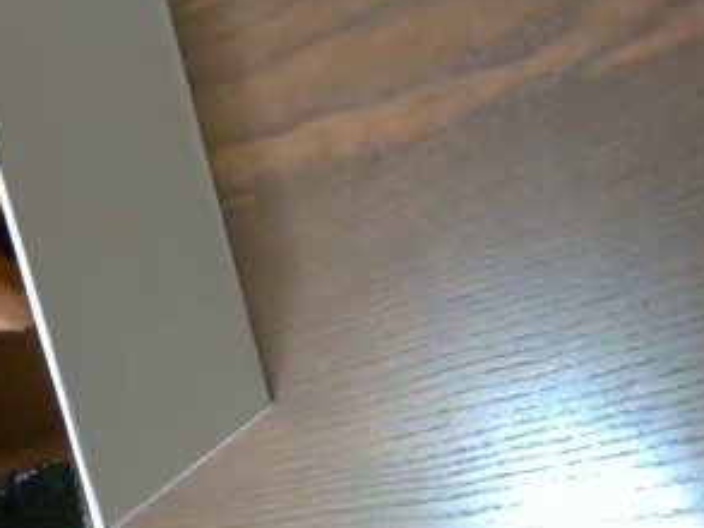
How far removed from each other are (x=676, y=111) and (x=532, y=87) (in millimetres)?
50

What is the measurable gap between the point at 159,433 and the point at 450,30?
17.2 centimetres

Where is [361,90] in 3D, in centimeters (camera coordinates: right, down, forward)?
(0.5, -6.5, 29.3)

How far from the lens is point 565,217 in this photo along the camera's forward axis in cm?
27.1

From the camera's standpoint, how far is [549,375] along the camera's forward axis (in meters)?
0.286

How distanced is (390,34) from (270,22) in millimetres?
50

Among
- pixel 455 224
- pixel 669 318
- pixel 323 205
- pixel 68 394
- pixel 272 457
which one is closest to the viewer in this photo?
pixel 68 394

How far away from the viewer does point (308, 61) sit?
0.299m

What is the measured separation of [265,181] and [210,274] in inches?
1.69

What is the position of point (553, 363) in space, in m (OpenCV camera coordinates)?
(0.076, 0.037, 0.284)

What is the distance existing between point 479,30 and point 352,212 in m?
0.084

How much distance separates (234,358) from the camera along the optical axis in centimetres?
31.9

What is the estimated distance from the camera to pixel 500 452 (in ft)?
0.985

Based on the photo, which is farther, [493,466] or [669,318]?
[493,466]

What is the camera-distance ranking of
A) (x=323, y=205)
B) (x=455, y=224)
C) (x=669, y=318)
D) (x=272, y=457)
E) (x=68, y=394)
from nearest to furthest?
(x=68, y=394), (x=669, y=318), (x=455, y=224), (x=323, y=205), (x=272, y=457)

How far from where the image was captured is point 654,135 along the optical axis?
0.253 m

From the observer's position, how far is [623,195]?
0.261 meters

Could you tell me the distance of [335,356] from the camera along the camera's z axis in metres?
0.322

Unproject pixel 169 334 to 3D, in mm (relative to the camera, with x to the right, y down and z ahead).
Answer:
(-63, 25, 286)

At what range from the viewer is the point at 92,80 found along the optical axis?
10.72 inches

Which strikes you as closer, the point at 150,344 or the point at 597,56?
the point at 597,56

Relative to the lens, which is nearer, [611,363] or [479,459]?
[611,363]

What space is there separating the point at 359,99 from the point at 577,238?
0.317 feet
